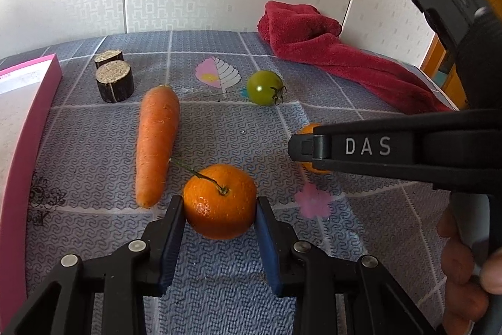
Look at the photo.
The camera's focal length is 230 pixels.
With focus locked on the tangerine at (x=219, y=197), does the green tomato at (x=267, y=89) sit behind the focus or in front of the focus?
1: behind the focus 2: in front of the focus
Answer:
1
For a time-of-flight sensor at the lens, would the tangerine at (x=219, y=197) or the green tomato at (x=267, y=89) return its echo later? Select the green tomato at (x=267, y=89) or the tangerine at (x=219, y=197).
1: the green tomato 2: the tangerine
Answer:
1
